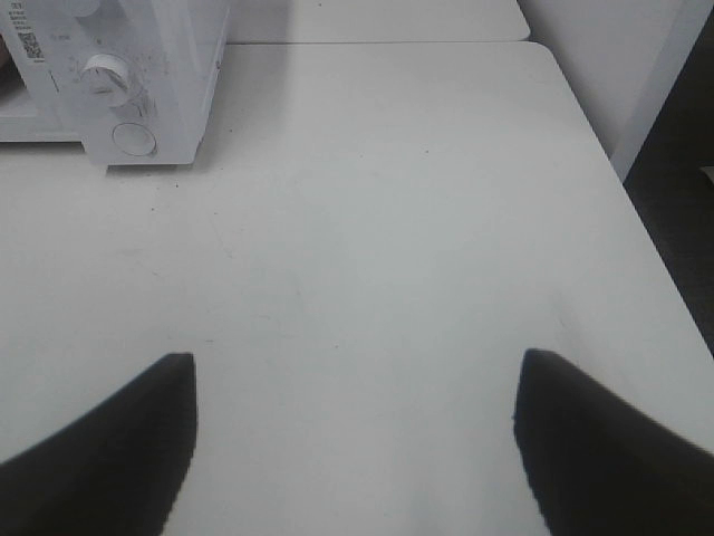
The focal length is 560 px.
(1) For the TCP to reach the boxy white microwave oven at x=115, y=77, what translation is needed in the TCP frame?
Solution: left 17.7 cm / up 3.9 cm / forward 34.9 cm
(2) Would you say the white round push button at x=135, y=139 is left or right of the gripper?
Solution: left
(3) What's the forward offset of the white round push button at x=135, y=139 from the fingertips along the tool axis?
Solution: 39.6 cm
